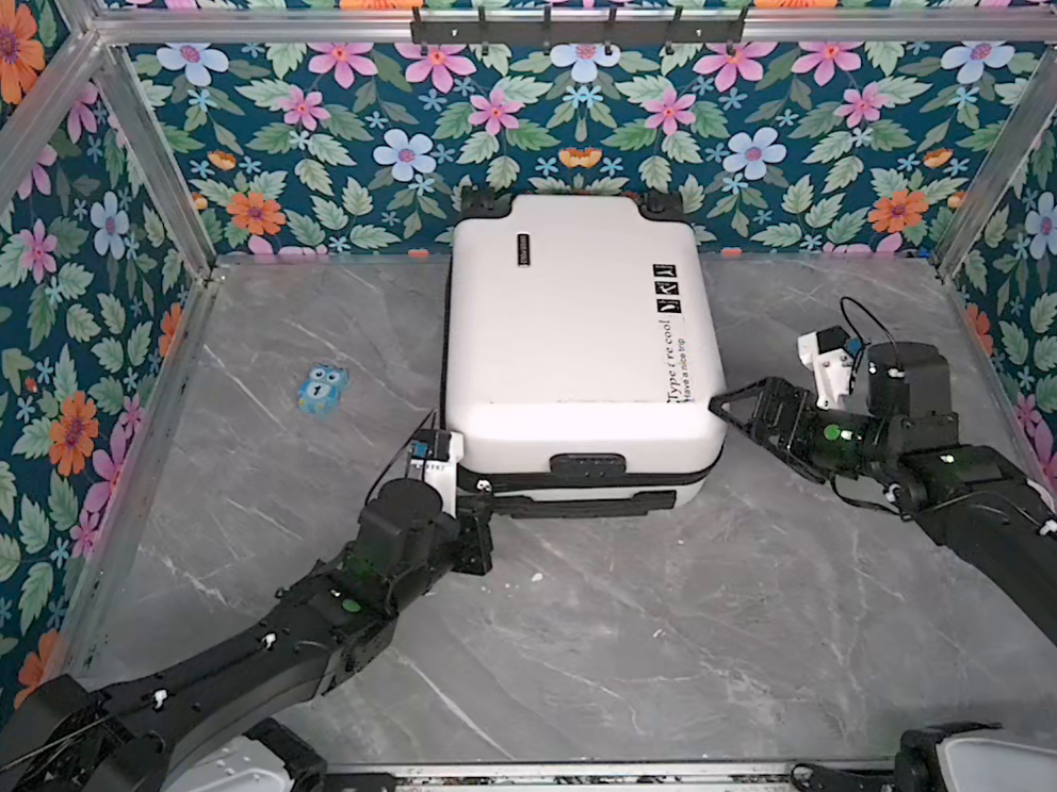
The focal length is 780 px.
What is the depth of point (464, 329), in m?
0.877
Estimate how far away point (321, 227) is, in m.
1.214
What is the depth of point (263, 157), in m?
1.110
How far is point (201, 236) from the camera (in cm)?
121.8
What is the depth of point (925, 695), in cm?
82.3
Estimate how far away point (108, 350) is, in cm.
102.1
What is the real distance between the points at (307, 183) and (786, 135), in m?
0.693
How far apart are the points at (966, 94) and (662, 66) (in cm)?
41.4
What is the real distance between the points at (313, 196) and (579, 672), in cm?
76.0
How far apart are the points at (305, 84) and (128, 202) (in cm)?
30.0
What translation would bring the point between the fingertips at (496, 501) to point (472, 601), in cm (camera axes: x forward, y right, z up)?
2.4, -2.8, -11.9
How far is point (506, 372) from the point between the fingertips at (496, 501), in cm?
14.8
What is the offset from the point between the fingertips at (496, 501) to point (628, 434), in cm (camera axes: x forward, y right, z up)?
-4.8, 14.1, 8.1
